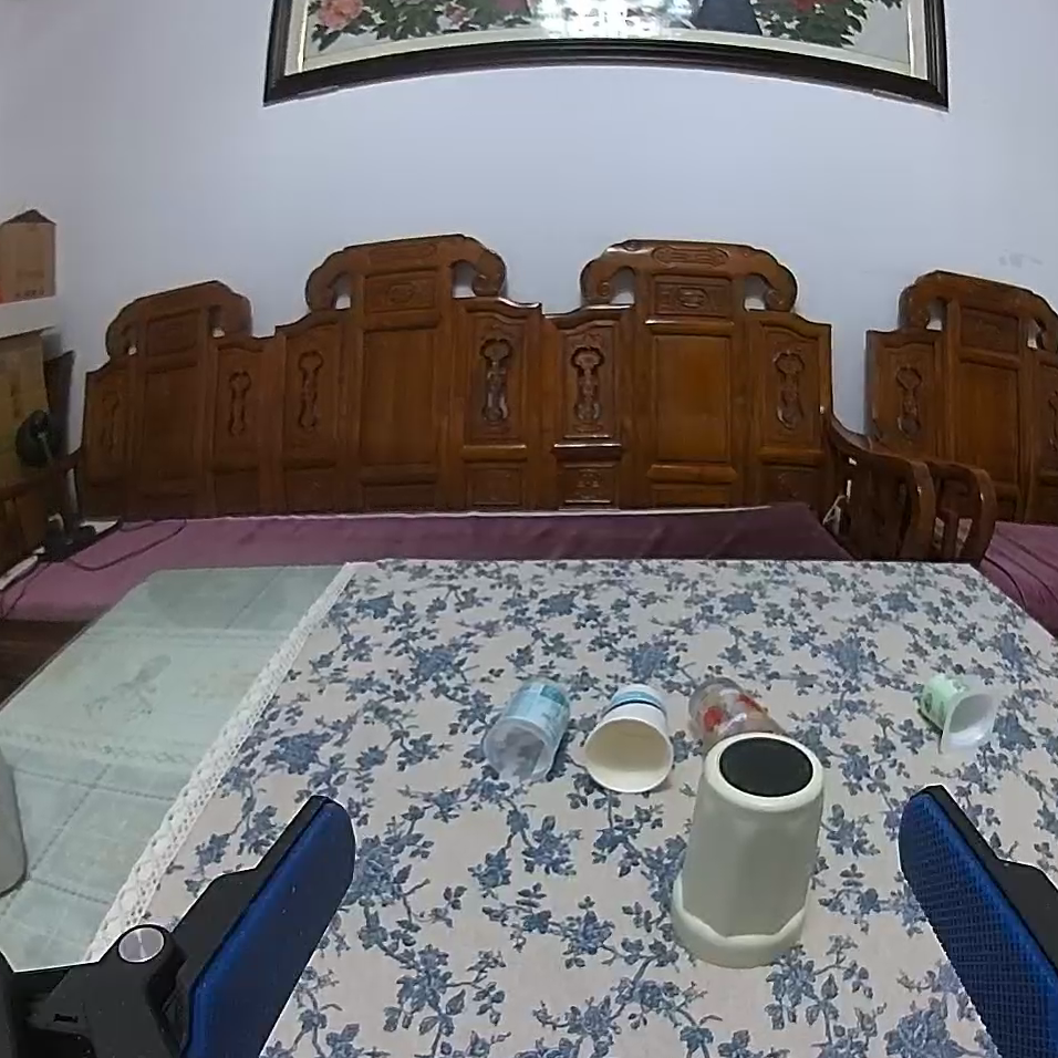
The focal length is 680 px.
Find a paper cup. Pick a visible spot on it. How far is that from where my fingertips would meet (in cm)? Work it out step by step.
Where the fingertips would meet: pixel (627, 783), depth ≈ 13.1 cm
Paper cup: pixel (626, 755), depth ≈ 53.9 cm
Ahead = object depth - fingertip depth = 53.9 - 13.1 = 40.8 cm
Right of the fingertips ≈ -0.1 cm
Down from the fingertips ≈ 8.5 cm
Total distance = sqrt(ahead^2 + right^2 + down^2) = sqrt(40.8^2 + (-0.1)^2 + 8.5^2) = 41.7 cm
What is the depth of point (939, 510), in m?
1.196
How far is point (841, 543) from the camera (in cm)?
143.6
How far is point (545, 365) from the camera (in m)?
1.550
